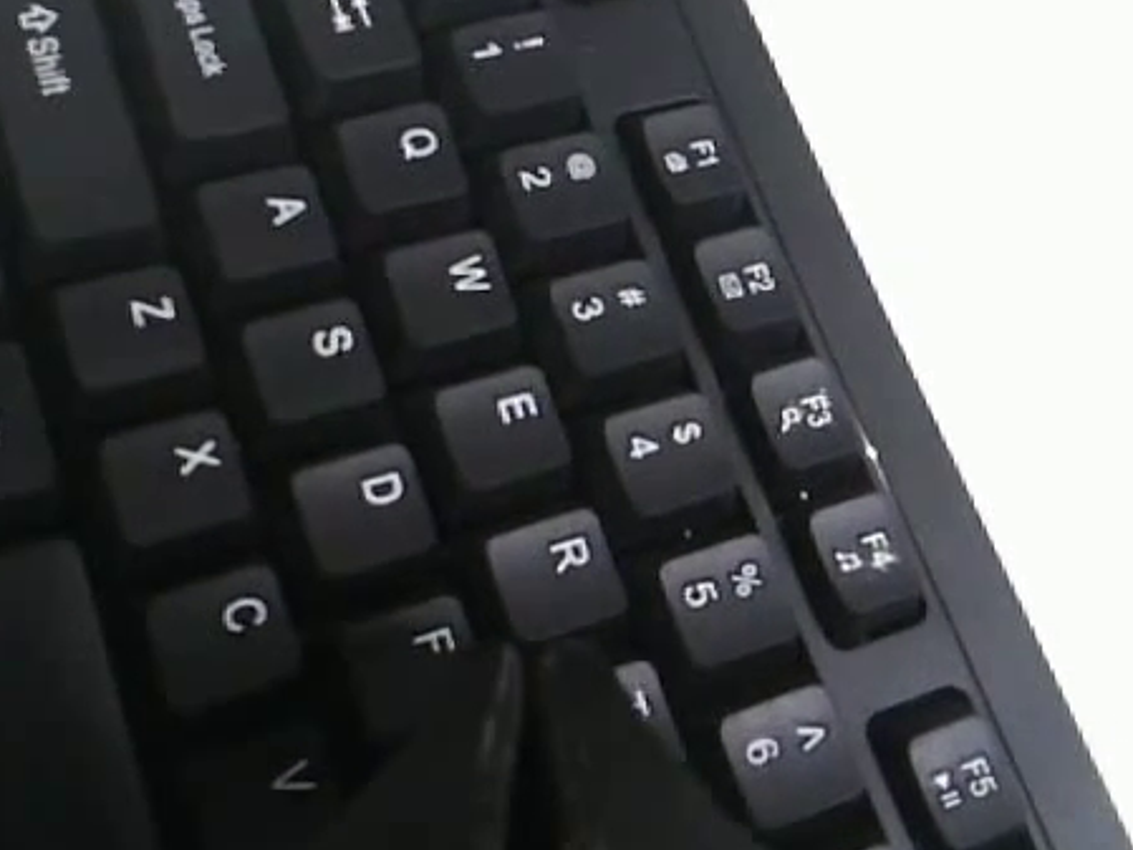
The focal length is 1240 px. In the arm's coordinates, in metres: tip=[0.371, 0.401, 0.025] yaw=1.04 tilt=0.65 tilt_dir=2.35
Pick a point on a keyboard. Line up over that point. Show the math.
Keyboard: pixel (253, 311)
Going straight down, the gripper lands at: (490, 795)
Offset right in the picture ≈ -0.029 m
Offset up in the picture ≈ 0.055 m
Picture right, in the arm's axes = (cos(yaw), sin(yaw)) = (cos(1.04), sin(1.04)) = (0.506, 0.862)
Picture up, in the arm's axes = (-sin(yaw), cos(yaw)) = (-0.862, 0.506)
Move = offset right · picture right + offset up · picture up = -0.029 · (0.506, 0.862) + 0.055 · (-0.862, 0.506) = (-0.062, 0.003) m
Target = tip + move = (0.371, 0.401) + (-0.062, 0.003) = (0.309, 0.404) m
Length of the move = √((-0.062)² + 0.003²) = 0.062 m
Lined up before moving (within 0.02 m)? 0.062 ≥ 0.02, so no
